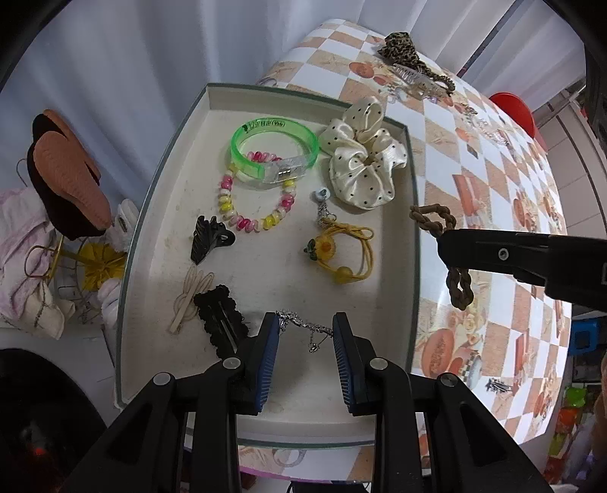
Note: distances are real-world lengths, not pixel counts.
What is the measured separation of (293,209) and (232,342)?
11.3 cm

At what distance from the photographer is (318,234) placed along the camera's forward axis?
187mm

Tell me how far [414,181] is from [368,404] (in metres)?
0.184

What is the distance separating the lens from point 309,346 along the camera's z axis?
16.7cm

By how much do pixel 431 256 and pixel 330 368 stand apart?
0.144 m

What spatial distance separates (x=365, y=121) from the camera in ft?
0.595

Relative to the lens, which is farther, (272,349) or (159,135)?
(159,135)

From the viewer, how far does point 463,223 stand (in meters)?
0.231

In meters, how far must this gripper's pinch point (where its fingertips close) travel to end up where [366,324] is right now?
0.072

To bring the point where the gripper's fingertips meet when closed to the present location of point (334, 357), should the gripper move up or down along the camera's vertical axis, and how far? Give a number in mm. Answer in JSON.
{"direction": "down", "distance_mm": 42}

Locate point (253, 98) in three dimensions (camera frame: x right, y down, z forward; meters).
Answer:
(-0.052, -0.159, 0.189)

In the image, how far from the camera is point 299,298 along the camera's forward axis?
0.570 feet

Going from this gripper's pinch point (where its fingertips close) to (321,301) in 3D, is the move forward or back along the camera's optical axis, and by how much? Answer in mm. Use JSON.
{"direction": "forward", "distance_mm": 46}

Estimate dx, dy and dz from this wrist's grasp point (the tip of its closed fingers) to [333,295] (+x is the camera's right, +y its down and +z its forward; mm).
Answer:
(21, -6, 49)

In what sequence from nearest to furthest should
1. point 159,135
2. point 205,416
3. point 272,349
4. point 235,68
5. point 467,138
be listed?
1. point 205,416
2. point 272,349
3. point 467,138
4. point 235,68
5. point 159,135

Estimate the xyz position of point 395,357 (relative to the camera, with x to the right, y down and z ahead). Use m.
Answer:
(0.070, 0.078, 0.164)

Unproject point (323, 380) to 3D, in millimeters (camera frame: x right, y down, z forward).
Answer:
(14, 95, 165)

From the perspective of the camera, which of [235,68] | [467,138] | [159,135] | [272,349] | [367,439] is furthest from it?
[159,135]

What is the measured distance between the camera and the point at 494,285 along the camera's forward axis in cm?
22.2

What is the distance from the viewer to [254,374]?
2.93 inches

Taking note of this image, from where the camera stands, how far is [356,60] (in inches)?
10.69

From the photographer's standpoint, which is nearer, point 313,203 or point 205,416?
point 205,416

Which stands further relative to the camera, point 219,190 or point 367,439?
point 219,190

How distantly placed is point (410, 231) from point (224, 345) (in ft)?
0.561

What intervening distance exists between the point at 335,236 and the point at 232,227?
83mm

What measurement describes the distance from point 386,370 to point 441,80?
0.526 meters

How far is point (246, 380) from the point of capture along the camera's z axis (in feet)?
0.239
